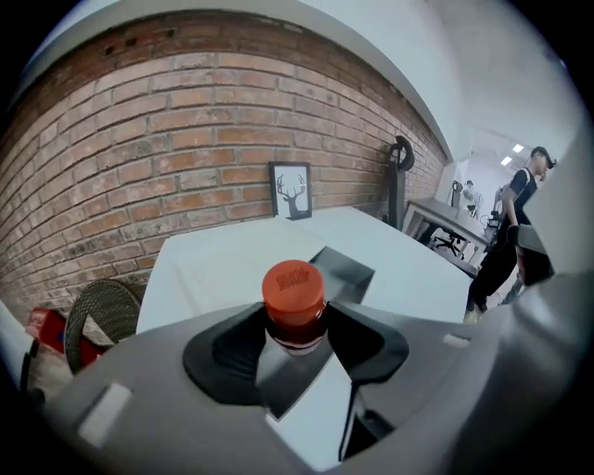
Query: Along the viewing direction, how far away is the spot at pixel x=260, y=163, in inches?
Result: 16.2 in
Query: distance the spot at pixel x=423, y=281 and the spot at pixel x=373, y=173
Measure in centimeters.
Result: 63.3 cm
